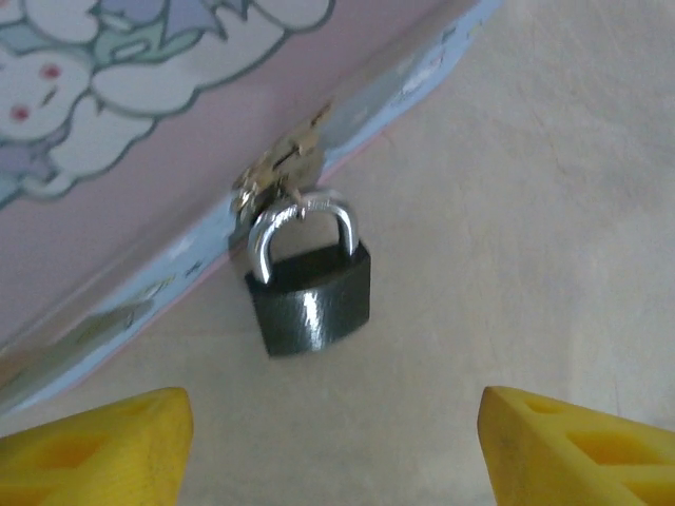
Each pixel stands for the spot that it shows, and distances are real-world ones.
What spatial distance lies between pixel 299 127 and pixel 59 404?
0.355ft

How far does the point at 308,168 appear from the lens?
0.09 m

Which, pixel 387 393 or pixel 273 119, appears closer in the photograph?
pixel 273 119

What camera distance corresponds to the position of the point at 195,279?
0.401 feet

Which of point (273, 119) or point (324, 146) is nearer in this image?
point (273, 119)

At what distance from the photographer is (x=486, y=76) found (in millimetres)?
145

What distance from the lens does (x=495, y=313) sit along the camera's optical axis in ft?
0.44

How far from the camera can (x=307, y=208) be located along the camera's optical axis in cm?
8.7

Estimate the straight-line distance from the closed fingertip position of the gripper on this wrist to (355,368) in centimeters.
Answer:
3.5

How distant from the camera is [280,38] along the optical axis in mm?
59

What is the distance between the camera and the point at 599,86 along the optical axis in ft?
0.49

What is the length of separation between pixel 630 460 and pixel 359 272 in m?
0.06

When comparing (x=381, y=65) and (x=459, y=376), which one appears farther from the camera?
(x=459, y=376)

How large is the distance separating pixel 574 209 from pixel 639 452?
9.7 centimetres

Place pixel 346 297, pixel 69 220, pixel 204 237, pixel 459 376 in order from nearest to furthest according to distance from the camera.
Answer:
pixel 69 220, pixel 204 237, pixel 346 297, pixel 459 376

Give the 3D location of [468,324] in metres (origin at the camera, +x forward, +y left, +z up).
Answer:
(0.133, -0.044, -0.022)

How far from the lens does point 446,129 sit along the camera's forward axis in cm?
14.0

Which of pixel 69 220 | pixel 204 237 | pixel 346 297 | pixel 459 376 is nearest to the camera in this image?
pixel 69 220

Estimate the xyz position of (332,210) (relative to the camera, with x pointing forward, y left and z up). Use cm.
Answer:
(9.3, 0.0, 1.0)

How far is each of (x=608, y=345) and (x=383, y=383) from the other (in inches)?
3.08

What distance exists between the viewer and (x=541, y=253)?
0.456 ft

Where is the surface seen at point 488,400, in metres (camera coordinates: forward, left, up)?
(0.089, -0.034, -0.031)

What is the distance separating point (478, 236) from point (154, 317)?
0.342ft

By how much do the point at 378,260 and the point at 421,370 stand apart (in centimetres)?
3.7

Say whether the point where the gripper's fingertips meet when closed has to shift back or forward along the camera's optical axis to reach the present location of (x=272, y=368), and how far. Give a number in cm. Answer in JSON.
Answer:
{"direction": "forward", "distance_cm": 3.1}

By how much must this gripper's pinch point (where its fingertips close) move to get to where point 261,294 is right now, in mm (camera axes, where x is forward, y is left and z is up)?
(6, 18, 26)

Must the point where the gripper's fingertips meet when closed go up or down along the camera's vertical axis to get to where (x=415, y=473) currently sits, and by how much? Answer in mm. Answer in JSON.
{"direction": "down", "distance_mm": 32}
